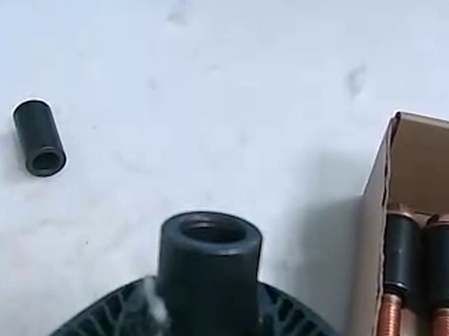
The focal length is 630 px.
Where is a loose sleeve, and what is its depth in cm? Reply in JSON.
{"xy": [39, 139], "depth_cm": 27.2}
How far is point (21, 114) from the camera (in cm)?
28.3
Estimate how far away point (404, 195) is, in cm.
27.7
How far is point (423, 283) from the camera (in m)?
0.251
